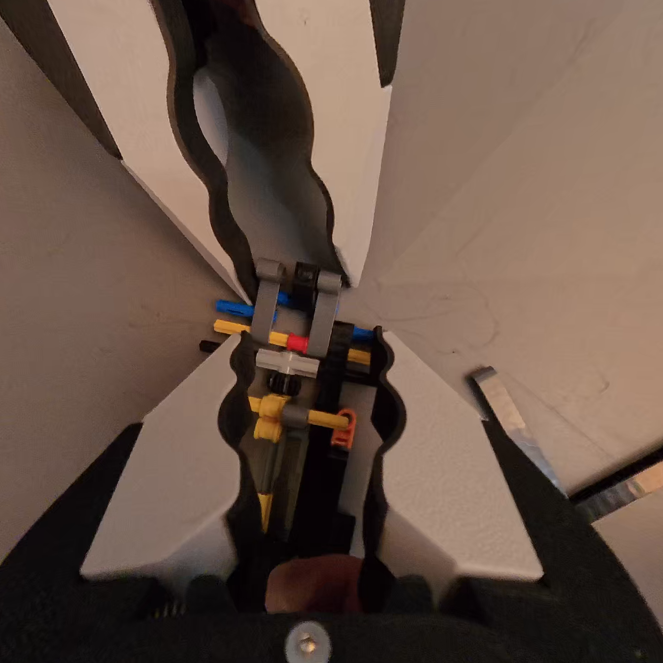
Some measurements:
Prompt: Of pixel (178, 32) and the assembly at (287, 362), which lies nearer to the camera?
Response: pixel (178, 32)

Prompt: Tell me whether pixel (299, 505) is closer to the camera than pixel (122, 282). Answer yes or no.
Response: Yes.

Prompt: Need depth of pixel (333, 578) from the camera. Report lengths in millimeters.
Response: 103

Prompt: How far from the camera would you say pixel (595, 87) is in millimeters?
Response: 159

